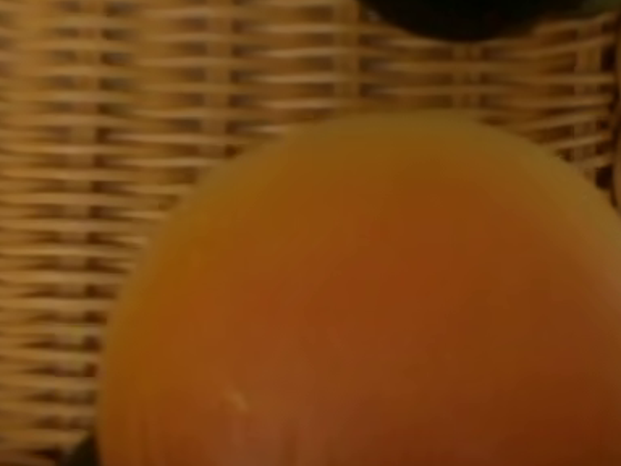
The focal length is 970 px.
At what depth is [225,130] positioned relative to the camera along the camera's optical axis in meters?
0.191

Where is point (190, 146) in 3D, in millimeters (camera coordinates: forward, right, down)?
(191, -23, -17)

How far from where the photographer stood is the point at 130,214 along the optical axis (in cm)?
19.2

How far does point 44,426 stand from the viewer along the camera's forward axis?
0.193m

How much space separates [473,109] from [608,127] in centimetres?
2.8

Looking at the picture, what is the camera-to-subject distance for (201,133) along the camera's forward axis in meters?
0.191

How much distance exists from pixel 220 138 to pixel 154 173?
0.015m

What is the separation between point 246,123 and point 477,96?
0.151 feet

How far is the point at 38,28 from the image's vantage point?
0.192m

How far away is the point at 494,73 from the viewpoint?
0.627 ft

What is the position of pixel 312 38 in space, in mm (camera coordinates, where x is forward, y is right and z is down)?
(191, 0, -38)

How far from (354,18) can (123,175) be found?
5.4 cm

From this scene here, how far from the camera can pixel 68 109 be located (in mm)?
192

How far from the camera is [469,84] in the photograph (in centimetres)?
19.1

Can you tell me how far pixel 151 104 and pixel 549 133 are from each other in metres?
0.079

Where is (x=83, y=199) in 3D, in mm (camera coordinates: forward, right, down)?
(190, -44, -6)

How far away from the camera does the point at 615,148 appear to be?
194 mm

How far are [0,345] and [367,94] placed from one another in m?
0.085
